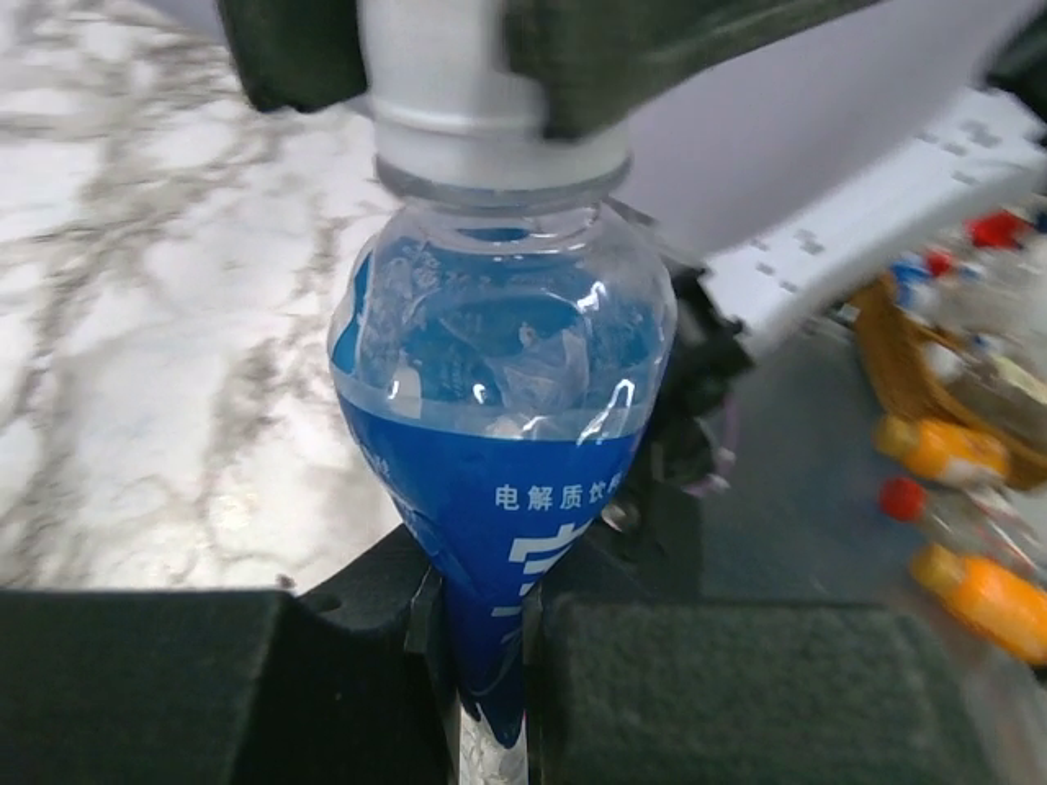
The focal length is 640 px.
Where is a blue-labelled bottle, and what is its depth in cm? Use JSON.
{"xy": [503, 336], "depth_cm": 7.7}
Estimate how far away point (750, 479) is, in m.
0.58
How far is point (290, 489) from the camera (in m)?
0.39
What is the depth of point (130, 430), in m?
0.36
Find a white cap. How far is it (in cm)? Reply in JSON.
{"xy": [455, 118], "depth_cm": 6.6}
